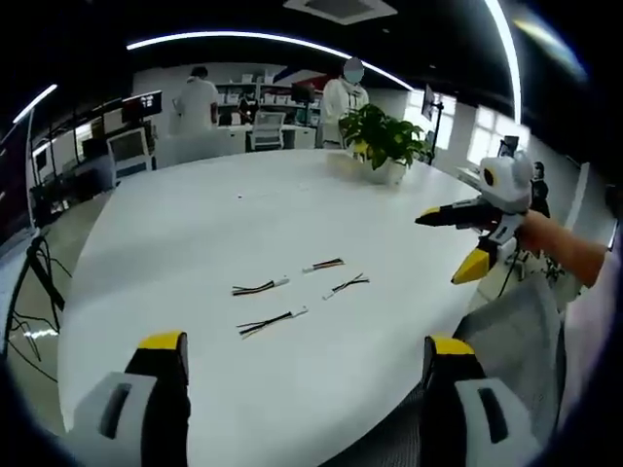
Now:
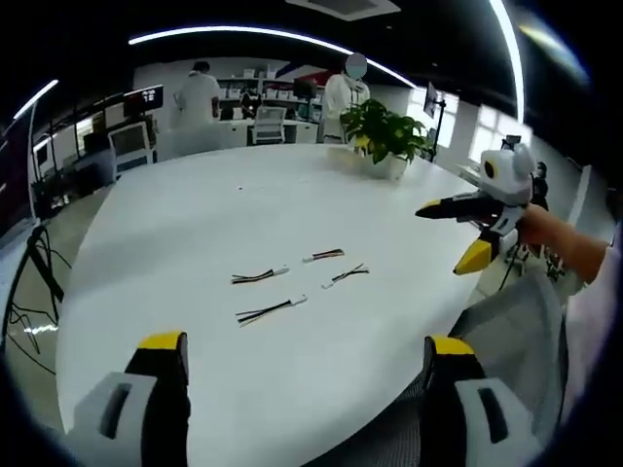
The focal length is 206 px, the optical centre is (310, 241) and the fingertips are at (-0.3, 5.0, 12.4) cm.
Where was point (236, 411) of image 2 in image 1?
[238, 418]
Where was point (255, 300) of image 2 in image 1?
[256, 311]
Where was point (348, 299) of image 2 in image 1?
[349, 309]
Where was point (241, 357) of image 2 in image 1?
[244, 368]
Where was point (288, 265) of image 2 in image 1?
[288, 276]
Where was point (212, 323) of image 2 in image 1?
[214, 331]
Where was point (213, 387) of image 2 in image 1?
[216, 396]
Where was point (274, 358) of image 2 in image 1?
[276, 369]
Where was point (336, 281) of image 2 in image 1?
[336, 291]
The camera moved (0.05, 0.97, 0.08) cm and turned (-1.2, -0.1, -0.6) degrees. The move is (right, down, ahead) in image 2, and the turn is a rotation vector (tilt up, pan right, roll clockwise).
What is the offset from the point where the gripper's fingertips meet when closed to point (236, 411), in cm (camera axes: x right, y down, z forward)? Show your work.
In image 1: (238, 418)
Lens distortion: too large to triangulate
Depth by eye: about 14.7 cm
Right of the camera: about -7.6 cm
Down from the camera: about 17.4 cm
Offset = (right, down, depth) - fingertips = (-7.6, 17.4, 14.7) - (-0.3, 5.0, 12.4) = (-7.3, 12.4, 2.3) cm
Between the fingers? no
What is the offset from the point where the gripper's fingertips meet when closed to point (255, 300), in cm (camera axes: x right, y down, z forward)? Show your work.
In image 1: (256, 311)
Lens distortion: small
Without the rotation = (256, 311) rotated by (1.2, 0.1, 0.6) degrees = (256, 306)
Disparity in y = 306 - 300 = 6 px, too small to triangulate
Depth by eye: about 27.0 cm
Right of the camera: about -7.6 cm
Down from the camera: about 8.1 cm
Offset = (right, down, depth) - fingertips = (-7.6, 8.1, 27.0) - (-0.3, 5.0, 12.4) = (-7.3, 3.1, 14.6) cm
Between the fingers? no
